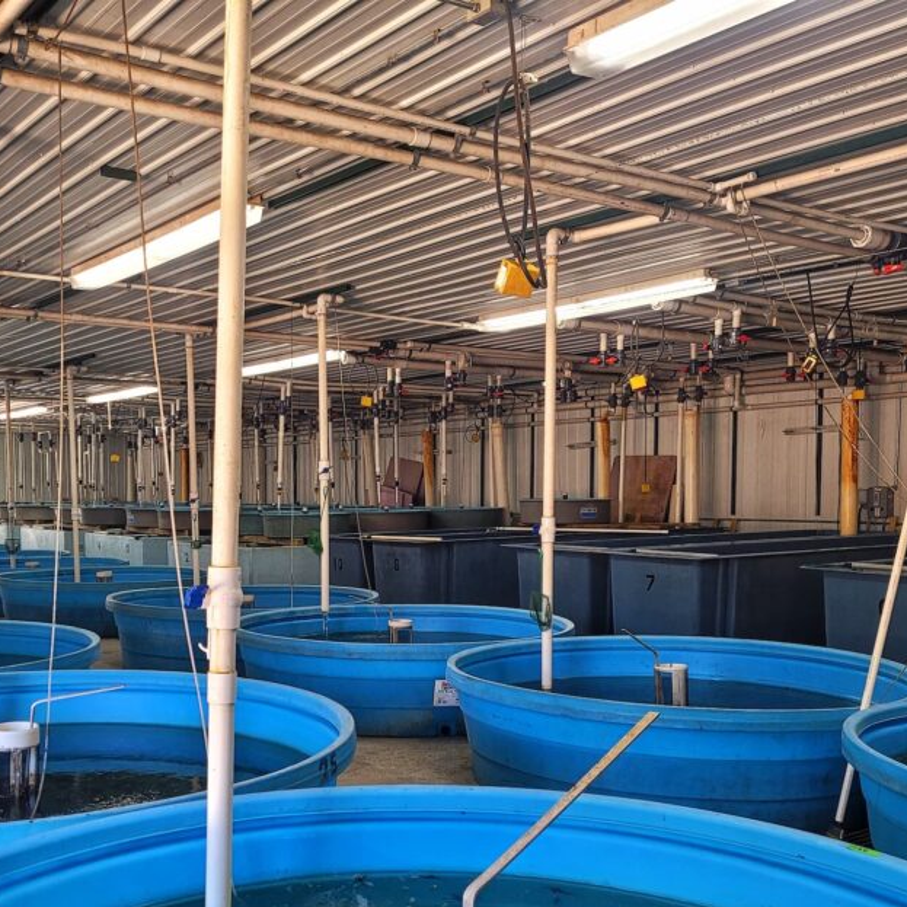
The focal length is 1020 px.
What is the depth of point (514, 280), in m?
4.047
